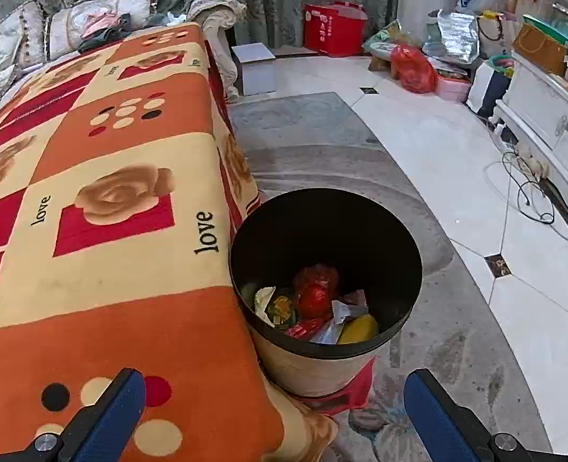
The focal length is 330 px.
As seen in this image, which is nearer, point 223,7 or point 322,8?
point 223,7

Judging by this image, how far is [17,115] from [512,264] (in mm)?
1564

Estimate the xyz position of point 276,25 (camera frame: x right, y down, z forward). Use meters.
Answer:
(-0.037, -1.412, 1.929)

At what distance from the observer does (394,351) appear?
734 mm

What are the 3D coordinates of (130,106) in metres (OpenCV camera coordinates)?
(-0.282, -0.245, 0.542)

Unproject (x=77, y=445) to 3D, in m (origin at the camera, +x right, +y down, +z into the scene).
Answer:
(-0.051, 0.050, 0.055)

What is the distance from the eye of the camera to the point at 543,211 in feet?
3.502

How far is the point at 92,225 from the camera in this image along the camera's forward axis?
0.351 meters

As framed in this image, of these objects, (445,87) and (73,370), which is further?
(445,87)

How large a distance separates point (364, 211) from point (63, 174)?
44.5cm

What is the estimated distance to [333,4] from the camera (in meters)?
1.857

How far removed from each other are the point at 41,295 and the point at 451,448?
1.271 ft

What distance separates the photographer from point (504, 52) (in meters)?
1.350

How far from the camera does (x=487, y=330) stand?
2.492ft

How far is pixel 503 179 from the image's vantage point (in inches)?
46.55

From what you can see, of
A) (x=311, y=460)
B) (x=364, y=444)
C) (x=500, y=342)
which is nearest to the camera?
(x=311, y=460)

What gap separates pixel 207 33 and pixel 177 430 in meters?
1.429

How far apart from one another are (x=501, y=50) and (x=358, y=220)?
182.6 cm

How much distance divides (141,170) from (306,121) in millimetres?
1079

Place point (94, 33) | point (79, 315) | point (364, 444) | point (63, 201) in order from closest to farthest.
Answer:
point (79, 315), point (63, 201), point (364, 444), point (94, 33)

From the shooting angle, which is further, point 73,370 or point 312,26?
point 312,26

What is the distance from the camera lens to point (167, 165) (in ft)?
1.361

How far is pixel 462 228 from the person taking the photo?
0.995 m
